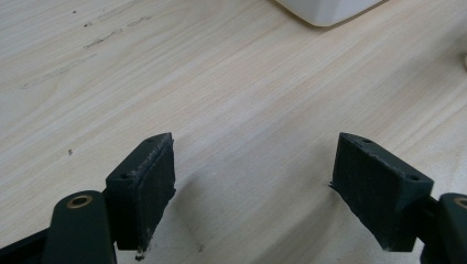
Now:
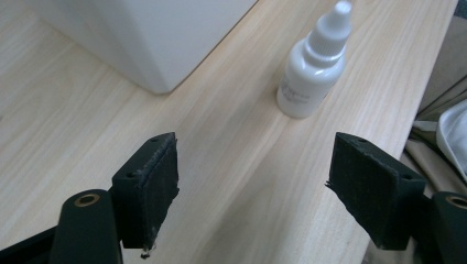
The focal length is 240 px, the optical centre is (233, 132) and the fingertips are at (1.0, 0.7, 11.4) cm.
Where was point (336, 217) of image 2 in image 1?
out of view
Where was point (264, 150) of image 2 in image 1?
[445, 112]
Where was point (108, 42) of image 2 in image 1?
out of view
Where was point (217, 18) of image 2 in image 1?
out of view
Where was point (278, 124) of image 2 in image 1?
[464, 89]
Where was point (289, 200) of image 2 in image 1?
out of view
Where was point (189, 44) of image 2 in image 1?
out of view
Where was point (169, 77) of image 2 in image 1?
[341, 8]
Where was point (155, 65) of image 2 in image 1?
out of view
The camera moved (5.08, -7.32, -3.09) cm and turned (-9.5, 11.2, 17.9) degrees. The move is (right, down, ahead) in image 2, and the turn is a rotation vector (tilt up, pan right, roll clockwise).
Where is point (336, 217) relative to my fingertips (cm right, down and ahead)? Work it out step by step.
Same point in image 1: out of view, so can't triangulate
Depth ≈ 15.0 cm
Right of the camera = (x - centre x) · depth / focal length = (336 - 233) · 15.0 / 240 = 6.4 cm
Down from the camera = (y - centre y) · depth / focal length = (217 - 132) · 15.0 / 240 = 5.3 cm
From the fingertips = (right, down, depth) - fingertips = (6.4, 5.3, 15.0) - (1.0, 0.7, 11.4) = (5.4, 4.6, 3.6) cm
Between the fingers? no
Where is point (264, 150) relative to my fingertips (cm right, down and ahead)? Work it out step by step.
Same point in image 1: (445, 112)
Lens distortion: small
Corrected for the turn = (445, 112) rotated by (9.5, -11.2, -17.9) degrees = (361, 24)
Disparity in y = 24 - 150 = -126 px
Pixels from centre = 24 - 132 = -108 px
Depth = (focal length · move down - pixels from centre · move ahead) / disparity = (240 · (-7.32) - (-108) · (-3.09)) / (-126) = (-1756.8 - 333.72) / (-126) = -2090.52 / (-126) = 16.6 cm
Right of the camera = (x - centre x) · depth / focal length = (264 - 233) · 16.6 / 240 = 2.1 cm
Down from the camera = (y - centre y) · depth / focal length = (150 - 132) · 16.6 / 240 = 1.2 cm
From the fingertips = (right, down, depth) - fingertips = (2.1, 1.2, 16.6) - (1.0, 0.7, 11.4) = (1.1, 0.5, 5.2) cm
Between the fingers? no
